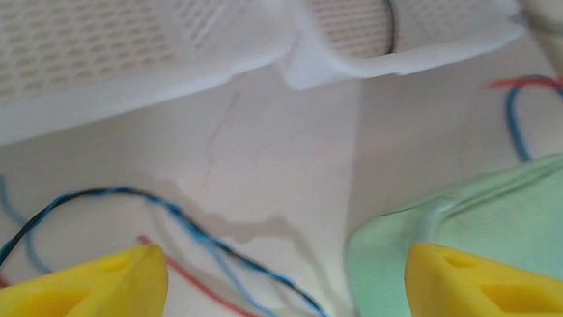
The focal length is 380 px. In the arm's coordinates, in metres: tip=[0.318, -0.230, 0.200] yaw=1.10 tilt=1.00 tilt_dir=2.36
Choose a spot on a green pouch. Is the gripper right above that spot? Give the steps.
Green pouch: pixel (520, 216)
Spot straight below the gripper: (166, 298)
Offset right in the image: about 0.238 m
Offset up in the image: about 0.054 m
Image right, in the arm's axes = (cos(yaw), sin(yaw)) = (cos(1.10), sin(1.10)) = (0.454, 0.891)
Image up, in the arm's axes = (-sin(yaw), cos(yaw)) = (-0.891, 0.454)
Move = offset right * image right + offset up * image up = 0.238 * (0.454, 0.891) + 0.054 * (-0.891, 0.454) = (0.060, 0.237) m
Target = tip + move = (0.318, -0.230) + (0.060, 0.237) = (0.378, 0.007) m
Distance to move = sqrt(0.060^2 + 0.237^2) = 0.244 m
Lined up (within 0.02 m)? 0.244 >= 0.02, so no
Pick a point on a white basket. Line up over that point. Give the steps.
White basket: pixel (456, 4)
Spot straight below the gripper: (166, 298)
Offset right in the image: about 0.255 m
Offset up in the image: about 0.286 m
Image right, in the arm's axes = (cos(yaw), sin(yaw)) = (cos(1.10), sin(1.10)) = (0.454, 0.891)
Image up, in the arm's axes = (-sin(yaw), cos(yaw)) = (-0.891, 0.454)
Move = offset right * image right + offset up * image up = 0.255 * (0.454, 0.891) + 0.286 * (-0.891, 0.454) = (-0.139, 0.357) m
Target = tip + move = (0.318, -0.230) + (-0.139, 0.357) = (0.179, 0.127) m
Distance to move = sqrt((-0.139)^2 + 0.357^2) = 0.383 m
Lined up already (within 0.02 m)? 0.383 >= 0.02, so no
